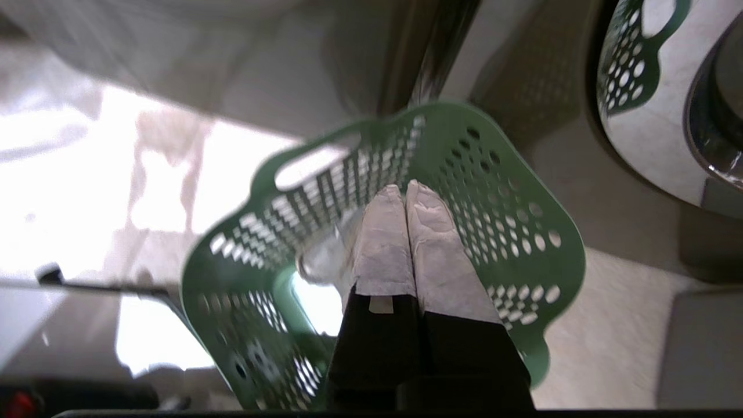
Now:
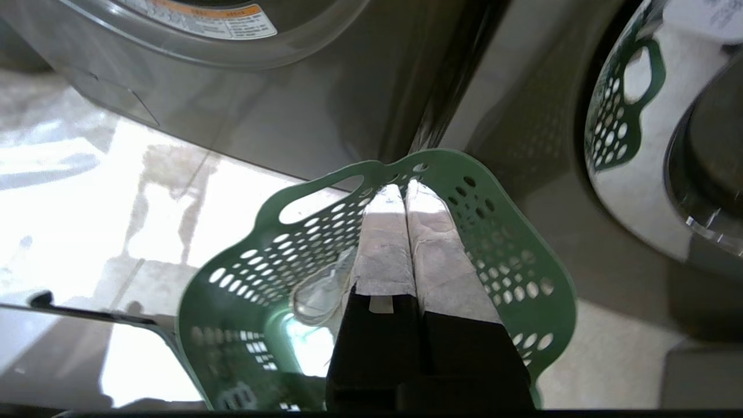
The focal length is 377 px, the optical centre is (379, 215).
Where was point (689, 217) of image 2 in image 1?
[708, 161]
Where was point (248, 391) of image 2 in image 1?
[260, 353]
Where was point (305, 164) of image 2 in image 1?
[302, 119]
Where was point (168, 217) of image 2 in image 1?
[168, 185]
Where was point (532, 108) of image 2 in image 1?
[540, 48]
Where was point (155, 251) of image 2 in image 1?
[158, 221]
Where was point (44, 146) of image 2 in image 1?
[33, 118]
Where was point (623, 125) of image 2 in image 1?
[640, 63]
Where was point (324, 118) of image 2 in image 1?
[318, 72]
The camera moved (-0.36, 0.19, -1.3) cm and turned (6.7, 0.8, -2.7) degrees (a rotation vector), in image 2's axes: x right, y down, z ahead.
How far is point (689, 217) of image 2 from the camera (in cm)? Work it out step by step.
Match in image 1: (708, 161)
Lens distortion: small
With the camera's turn undone = (708, 161) rotated by (-6.7, -0.8, 2.7) degrees = (698, 221)
Shift in x = 698 − 689 = 9 px, too small to triangulate
Depth ≈ 35.9 cm
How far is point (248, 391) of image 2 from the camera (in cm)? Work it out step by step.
Match in image 1: (260, 353)
Lens distortion: small
With the camera's turn undone = (260, 353) rotated by (-6.7, -0.8, 2.7) degrees = (240, 400)
Shift in y = 400 − 391 = 9 px, too small to triangulate
Depth ≈ 43.1 cm
